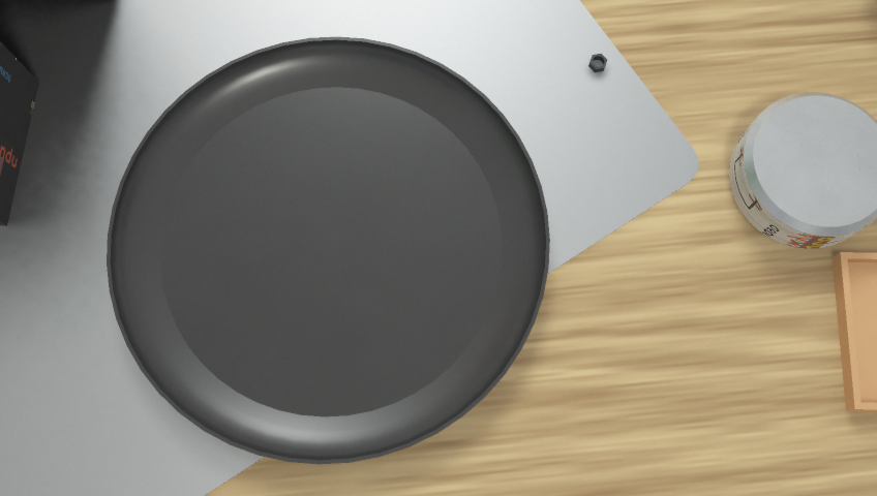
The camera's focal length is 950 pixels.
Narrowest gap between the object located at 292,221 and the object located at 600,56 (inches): 2.7
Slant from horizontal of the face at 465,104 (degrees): 28
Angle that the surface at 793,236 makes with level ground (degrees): 90
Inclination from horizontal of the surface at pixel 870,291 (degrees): 0
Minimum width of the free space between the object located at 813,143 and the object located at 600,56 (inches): 3.5
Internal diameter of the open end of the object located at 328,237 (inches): 9.5
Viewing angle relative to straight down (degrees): 15
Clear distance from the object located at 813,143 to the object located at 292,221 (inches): 4.4
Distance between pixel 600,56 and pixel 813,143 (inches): 5.2
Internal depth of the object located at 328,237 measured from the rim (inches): 0.6
